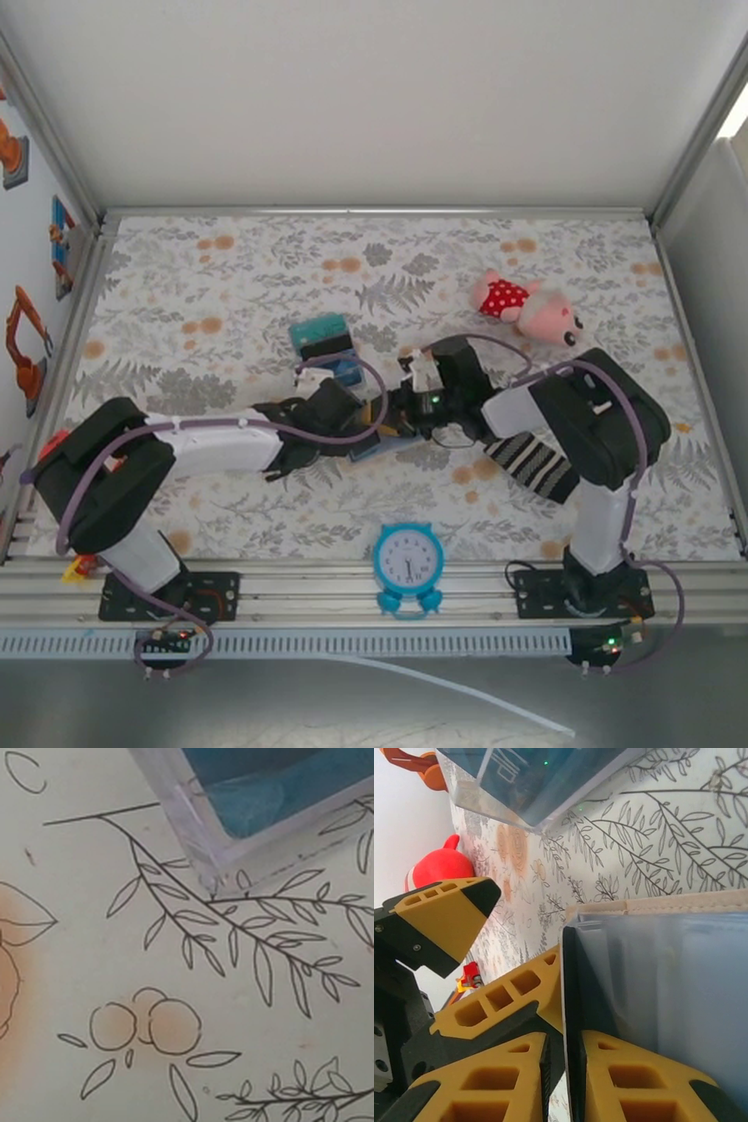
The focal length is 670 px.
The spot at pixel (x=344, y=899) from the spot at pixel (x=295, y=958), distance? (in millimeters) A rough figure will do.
13

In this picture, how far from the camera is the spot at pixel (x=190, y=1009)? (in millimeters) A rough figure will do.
113

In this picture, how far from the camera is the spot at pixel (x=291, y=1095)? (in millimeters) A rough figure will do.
107

